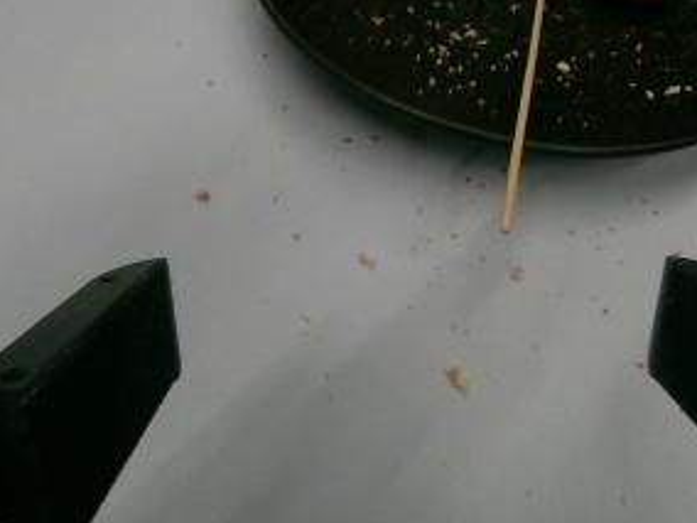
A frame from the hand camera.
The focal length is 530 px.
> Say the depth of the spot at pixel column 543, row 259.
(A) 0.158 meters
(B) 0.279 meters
A
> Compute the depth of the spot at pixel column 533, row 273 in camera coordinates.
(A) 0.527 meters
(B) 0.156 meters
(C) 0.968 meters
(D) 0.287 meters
B
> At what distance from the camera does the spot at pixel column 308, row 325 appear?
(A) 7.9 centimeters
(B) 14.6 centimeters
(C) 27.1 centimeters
B
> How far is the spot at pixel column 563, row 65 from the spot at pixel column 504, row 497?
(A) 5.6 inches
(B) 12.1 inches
A
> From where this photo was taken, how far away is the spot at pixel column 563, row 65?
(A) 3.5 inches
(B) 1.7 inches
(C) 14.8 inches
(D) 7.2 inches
D
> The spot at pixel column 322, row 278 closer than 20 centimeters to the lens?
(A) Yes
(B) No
A
